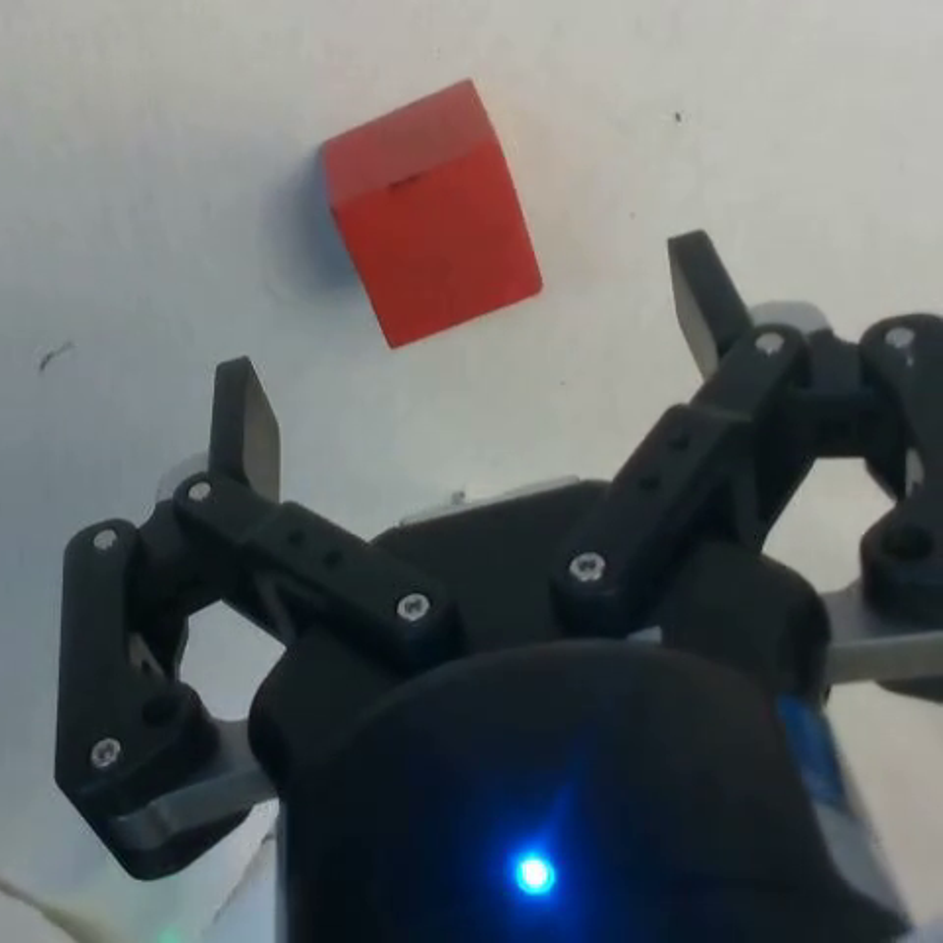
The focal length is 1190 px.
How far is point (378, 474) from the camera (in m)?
0.444
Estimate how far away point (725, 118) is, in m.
0.371
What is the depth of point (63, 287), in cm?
39.7
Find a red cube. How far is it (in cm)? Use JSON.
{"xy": [431, 213], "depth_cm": 33.0}
